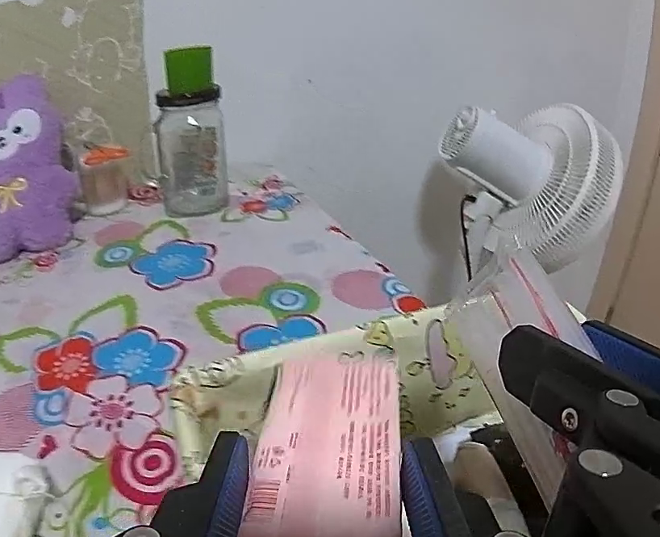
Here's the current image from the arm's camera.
Answer this for the image: the spot at x=304, y=262 closer to the camera than the spot at x=63, y=496? Answer yes or no. Answer: no
Need the closer of the spot at x=94, y=224 and the yellow cartoon-print fabric bin near x=226, y=391 to the camera. Answer: the yellow cartoon-print fabric bin near x=226, y=391
Find the floral table and give the pixel. Answer: x=121, y=320
